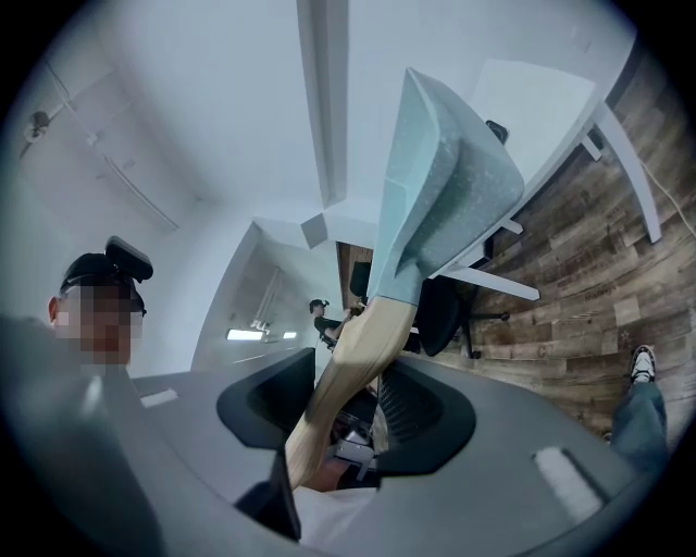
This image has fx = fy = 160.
Operator: Out of the surface at (x=359, y=259) and the surface at (x=266, y=149), which is closer in?
Robot: surface at (x=266, y=149)
Operator: Taking depth into account, what's the distance between the surface at (x=226, y=281) and the surface at (x=257, y=218)? [centimeters] A rough figure will do. Number only.
Robot: 58
Operator: Kindly provide the distance between the surface at (x=370, y=146) and the surface at (x=266, y=149). [centimeters] A rough figure will do. Number only.
Robot: 61
Operator: depth of the surface at (x=390, y=124)
[centimeters] A rough figure will do. Number only.
Robot: 65
Operator: Is the camera closer to the surface at (x=370, y=146) than to the surface at (x=257, y=218)? Return a boolean.
Robot: true
Operator: If I'm looking through this camera, how far away is the surface at (x=247, y=226)? [centimeters] A rough figure will do. Number only.
Robot: 126
